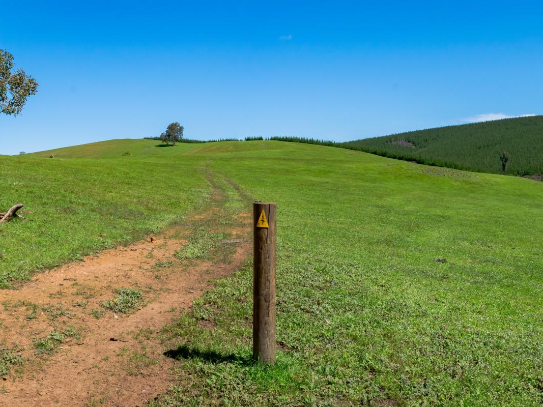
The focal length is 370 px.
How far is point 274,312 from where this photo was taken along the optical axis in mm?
6818

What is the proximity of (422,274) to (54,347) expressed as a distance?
42.5ft

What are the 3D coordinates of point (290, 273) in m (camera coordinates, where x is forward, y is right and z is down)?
(13.08, 0.69, 2.51)

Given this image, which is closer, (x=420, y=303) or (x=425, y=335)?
(x=425, y=335)

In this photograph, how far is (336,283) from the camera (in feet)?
40.7

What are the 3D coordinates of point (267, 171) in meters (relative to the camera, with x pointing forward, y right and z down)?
(60.28, -0.60, -5.30)

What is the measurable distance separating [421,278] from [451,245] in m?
8.43

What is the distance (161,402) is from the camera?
6.03 metres

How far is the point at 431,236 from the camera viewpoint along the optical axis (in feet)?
78.4

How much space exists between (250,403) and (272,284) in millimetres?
1984

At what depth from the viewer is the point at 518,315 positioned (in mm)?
10976

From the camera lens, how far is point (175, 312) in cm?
961

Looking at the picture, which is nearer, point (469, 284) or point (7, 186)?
point (469, 284)

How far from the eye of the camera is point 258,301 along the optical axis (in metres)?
6.77

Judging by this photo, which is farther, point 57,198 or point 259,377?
point 57,198

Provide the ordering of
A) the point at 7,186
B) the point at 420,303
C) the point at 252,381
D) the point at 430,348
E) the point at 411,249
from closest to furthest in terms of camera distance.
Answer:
the point at 252,381, the point at 430,348, the point at 420,303, the point at 411,249, the point at 7,186

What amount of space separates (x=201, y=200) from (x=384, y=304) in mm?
23747

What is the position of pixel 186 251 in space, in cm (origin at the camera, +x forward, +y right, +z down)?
(1580, -367, 205)

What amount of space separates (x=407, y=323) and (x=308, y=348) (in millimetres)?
3217

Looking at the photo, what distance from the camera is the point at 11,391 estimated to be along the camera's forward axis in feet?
19.9

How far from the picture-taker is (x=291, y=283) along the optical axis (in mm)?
12034

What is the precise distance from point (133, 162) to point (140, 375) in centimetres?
5652

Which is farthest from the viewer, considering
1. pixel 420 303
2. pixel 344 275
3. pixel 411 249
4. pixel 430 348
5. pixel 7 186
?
pixel 7 186
